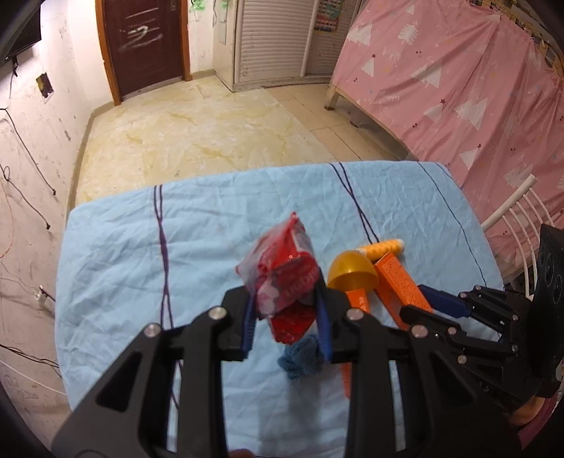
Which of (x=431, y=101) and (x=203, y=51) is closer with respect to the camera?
(x=431, y=101)

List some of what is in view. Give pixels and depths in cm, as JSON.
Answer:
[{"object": "orange box", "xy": [398, 282], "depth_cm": 16.0}, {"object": "red wrapper", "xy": [282, 282], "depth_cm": 9.0}]

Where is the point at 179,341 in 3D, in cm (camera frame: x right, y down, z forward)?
(-4.1, 4.5, 6.7)

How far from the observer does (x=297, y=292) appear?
0.303ft

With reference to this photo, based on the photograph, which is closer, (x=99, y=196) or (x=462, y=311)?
(x=462, y=311)

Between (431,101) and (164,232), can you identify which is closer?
(164,232)

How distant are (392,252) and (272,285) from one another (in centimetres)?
14.7

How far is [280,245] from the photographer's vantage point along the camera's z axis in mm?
98

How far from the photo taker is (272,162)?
1303 millimetres

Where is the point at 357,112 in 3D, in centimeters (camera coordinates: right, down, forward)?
(63.4, -96.2, 165.6)

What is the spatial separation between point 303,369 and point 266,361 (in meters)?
0.034

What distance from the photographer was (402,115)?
3.882ft

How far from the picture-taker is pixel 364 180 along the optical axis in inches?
9.91

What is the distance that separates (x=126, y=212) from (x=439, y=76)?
157.2 centimetres

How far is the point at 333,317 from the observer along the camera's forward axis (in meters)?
0.078

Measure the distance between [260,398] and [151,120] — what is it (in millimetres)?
1958

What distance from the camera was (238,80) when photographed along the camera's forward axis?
1648 millimetres

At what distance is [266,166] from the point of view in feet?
4.205
